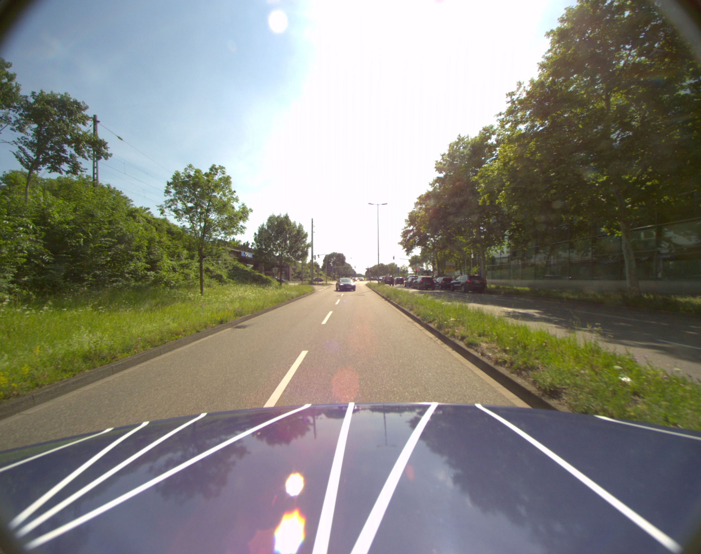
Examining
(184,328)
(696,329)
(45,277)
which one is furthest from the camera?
(45,277)

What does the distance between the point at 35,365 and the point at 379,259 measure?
27.5 m

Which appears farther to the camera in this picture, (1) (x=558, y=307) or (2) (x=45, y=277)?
(1) (x=558, y=307)

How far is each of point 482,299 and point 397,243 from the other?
96.6ft

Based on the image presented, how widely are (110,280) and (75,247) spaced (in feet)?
6.58

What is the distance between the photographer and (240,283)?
70.2 feet

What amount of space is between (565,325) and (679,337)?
234 centimetres

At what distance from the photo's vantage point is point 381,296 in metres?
17.3

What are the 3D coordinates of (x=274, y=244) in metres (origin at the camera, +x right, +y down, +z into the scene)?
(-8.27, -3.80, 26.45)

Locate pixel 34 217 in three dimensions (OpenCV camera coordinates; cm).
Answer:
(-1365, -268, 1059)

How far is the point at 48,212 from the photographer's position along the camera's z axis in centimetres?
1021

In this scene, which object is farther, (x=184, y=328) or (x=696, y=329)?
(x=696, y=329)

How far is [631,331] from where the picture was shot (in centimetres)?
743

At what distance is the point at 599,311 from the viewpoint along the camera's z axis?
469 inches

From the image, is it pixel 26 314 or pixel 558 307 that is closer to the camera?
pixel 26 314

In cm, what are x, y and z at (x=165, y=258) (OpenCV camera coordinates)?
(-1223, -137, 1612)

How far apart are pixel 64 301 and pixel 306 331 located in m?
8.22

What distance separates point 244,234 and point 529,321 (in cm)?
1494

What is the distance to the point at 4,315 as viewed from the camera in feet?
20.0

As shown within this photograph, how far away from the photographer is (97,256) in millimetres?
10140

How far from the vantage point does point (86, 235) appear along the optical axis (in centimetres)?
1075

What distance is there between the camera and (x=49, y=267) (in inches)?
397

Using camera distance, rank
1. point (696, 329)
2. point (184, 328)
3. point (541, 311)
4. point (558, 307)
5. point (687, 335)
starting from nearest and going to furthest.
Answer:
1. point (184, 328)
2. point (687, 335)
3. point (696, 329)
4. point (541, 311)
5. point (558, 307)
